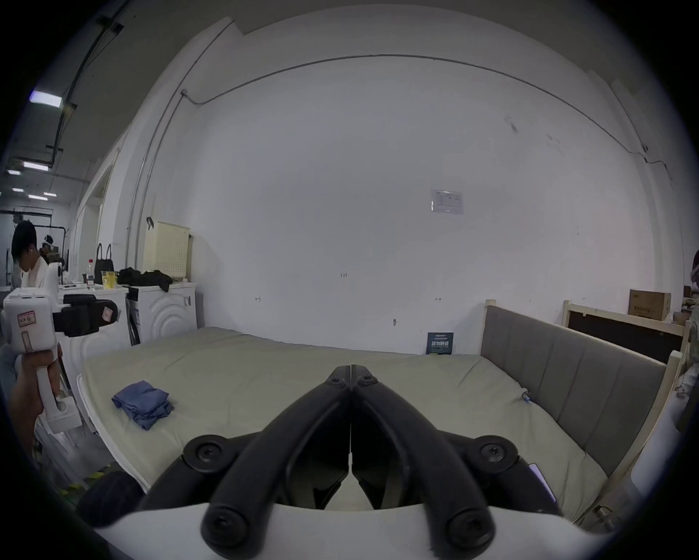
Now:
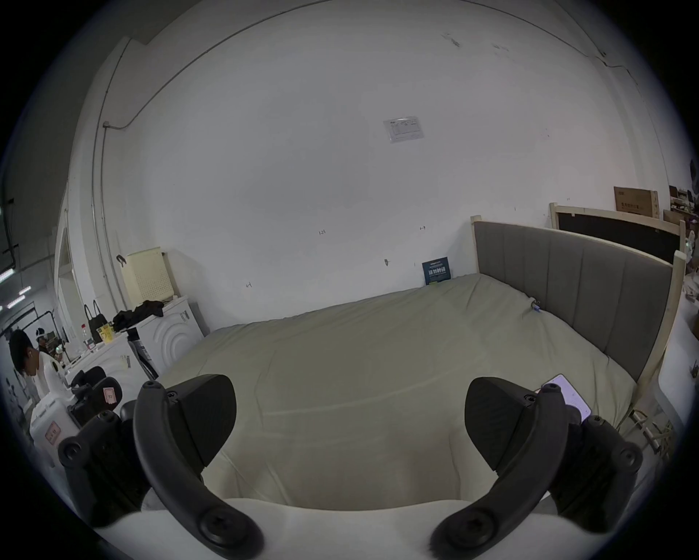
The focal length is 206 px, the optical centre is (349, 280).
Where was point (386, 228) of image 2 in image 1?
[404, 290]
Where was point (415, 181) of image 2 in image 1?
[444, 253]
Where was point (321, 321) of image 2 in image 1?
[315, 357]
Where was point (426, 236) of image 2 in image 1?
[439, 308]
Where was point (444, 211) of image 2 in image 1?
[462, 288]
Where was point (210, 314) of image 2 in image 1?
[211, 310]
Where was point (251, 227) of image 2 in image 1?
[280, 247]
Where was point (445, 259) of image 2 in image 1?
[450, 334]
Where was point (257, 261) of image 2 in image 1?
[274, 280]
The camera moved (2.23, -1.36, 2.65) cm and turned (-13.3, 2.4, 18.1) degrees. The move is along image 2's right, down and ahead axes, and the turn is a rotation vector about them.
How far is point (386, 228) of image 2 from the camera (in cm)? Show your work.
Same point in image 1: (404, 290)
Lens distortion: small
Corrected for the turn = (404, 290) rotated by (13.3, -2.4, -18.1) degrees = (389, 226)
Parallax in x = 389 - 386 = 3 px, too small to triangulate
Depth ~ 121.9 cm
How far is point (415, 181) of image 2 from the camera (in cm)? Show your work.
Same point in image 1: (444, 253)
Lens distortion: too large to triangulate
Depth ~ 112.1 cm
